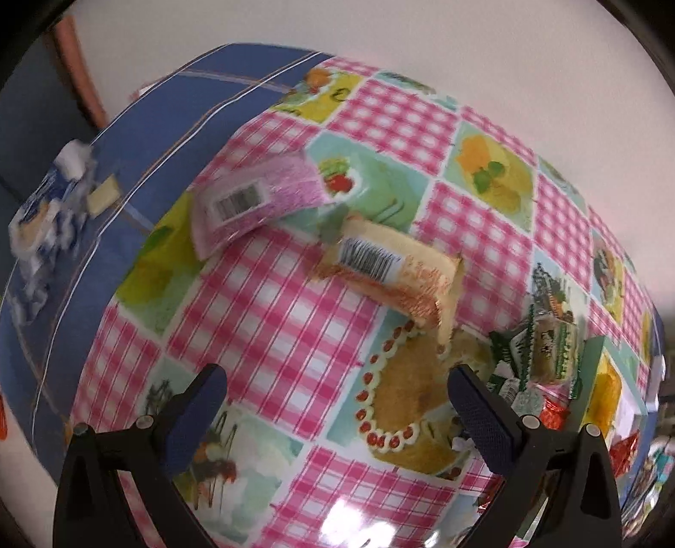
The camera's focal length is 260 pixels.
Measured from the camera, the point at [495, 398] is 7.4 centimeters away.
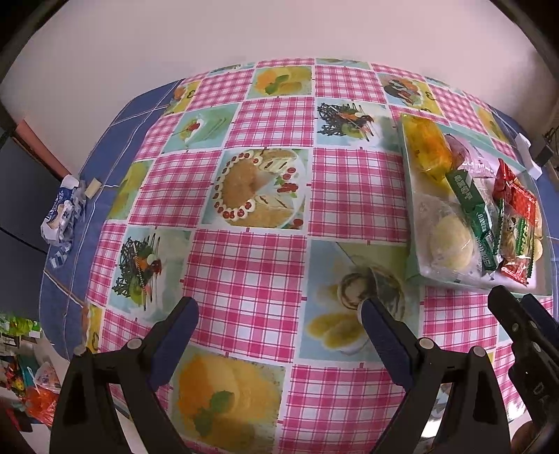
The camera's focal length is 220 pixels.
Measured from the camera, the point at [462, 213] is 15.1 centimeters away.
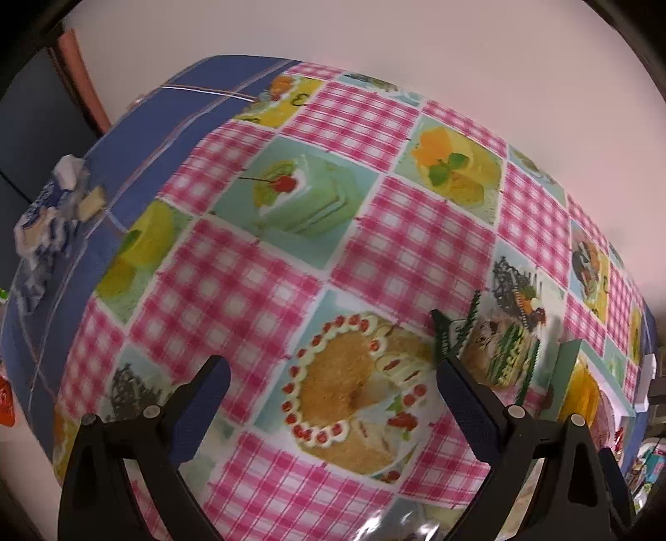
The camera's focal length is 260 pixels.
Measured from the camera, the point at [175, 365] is 16.1 centimeters away.
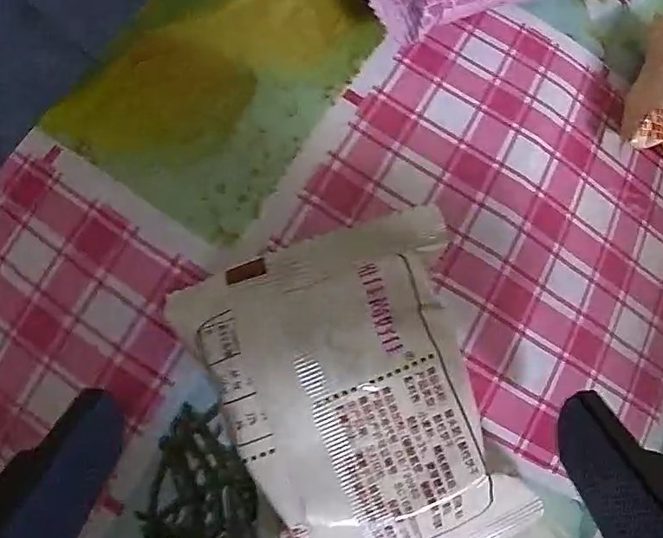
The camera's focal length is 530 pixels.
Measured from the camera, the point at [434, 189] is 14.0 centimeters away.
